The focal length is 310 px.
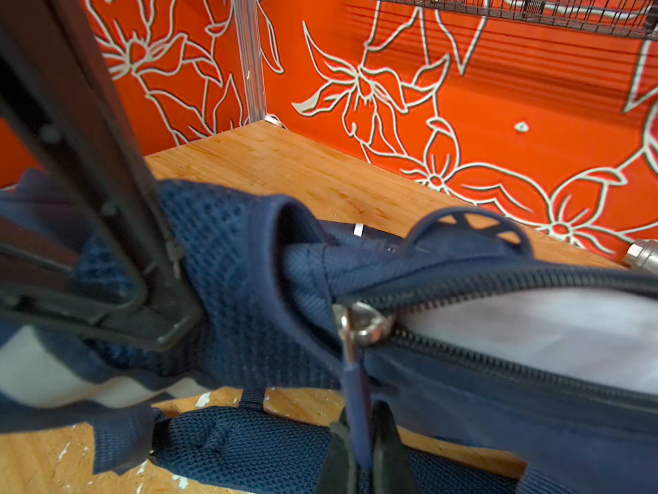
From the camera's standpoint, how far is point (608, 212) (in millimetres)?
434

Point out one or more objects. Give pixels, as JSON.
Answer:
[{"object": "student bag", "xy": [580, 452]}]

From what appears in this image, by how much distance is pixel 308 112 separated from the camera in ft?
2.454

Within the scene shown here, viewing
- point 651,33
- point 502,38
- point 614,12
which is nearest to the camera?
point 651,33

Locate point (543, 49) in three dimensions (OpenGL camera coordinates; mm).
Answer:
(306, 264, -405)

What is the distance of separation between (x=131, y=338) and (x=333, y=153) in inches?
25.43

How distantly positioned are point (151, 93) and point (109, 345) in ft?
2.351

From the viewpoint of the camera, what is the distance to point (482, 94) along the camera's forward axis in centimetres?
48.3

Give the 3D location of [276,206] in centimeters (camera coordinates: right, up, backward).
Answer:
(-1.2, 0.9, -7.5)

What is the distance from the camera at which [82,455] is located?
26.6 centimetres

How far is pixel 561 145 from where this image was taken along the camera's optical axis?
0.439 metres

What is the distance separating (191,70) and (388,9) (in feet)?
1.415

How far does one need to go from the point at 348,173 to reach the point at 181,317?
0.559 m

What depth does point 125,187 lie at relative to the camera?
2.82 inches

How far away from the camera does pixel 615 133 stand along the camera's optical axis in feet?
1.282

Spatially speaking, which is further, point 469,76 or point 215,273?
point 469,76

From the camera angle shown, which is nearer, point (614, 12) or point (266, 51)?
point (614, 12)

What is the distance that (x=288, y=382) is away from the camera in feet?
0.338
